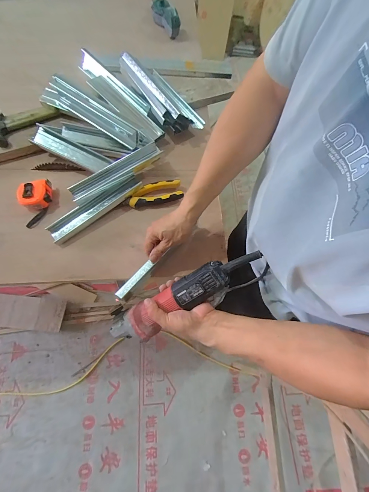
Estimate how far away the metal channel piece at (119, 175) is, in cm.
56.5
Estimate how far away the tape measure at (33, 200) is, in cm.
52.5
